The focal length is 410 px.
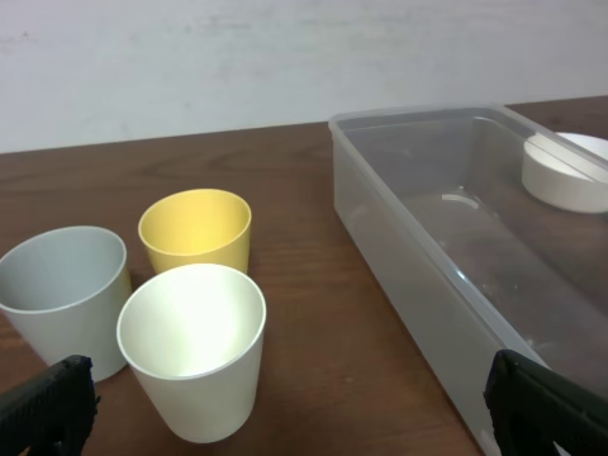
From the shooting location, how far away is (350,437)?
244mm

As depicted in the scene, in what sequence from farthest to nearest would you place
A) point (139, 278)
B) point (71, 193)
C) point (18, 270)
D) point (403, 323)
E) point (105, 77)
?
point (105, 77), point (71, 193), point (139, 278), point (403, 323), point (18, 270)

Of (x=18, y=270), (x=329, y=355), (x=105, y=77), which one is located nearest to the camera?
(x=18, y=270)

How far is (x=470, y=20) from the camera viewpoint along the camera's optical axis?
589mm

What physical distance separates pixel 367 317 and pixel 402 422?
0.277ft

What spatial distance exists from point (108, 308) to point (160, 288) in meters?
0.035

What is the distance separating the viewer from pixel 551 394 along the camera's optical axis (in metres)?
0.069

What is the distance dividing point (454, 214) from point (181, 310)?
0.998 ft

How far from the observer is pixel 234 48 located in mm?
527

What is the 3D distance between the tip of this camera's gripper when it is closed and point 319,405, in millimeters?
184

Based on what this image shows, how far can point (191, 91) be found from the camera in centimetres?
54.4

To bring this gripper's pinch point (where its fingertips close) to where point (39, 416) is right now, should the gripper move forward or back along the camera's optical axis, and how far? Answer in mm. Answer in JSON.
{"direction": "back", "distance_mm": 23}

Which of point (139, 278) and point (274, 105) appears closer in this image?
point (139, 278)

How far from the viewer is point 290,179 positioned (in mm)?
486

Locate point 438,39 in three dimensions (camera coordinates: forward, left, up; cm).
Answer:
(59.4, -19.1, 26.8)

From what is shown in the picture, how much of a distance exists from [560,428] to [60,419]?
0.089 metres

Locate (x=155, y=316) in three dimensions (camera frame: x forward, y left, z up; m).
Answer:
(0.228, 0.084, -0.050)

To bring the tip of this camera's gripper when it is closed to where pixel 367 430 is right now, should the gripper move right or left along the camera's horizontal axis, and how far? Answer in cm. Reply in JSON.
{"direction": "right", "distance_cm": 4.4}

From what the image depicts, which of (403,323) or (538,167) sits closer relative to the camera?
(403,323)

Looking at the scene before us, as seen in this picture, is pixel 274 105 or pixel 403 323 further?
pixel 274 105

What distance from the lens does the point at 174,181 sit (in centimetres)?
47.7

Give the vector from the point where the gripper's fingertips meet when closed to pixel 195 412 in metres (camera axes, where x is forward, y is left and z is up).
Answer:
(0.107, 0.048, -0.058)

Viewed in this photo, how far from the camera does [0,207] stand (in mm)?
426

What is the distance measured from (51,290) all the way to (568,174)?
1.266 feet

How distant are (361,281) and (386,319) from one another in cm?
4.4

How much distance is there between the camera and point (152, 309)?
0.227 meters

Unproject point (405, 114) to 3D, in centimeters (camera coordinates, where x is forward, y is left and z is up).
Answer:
(40.8, -9.9, 11.1)
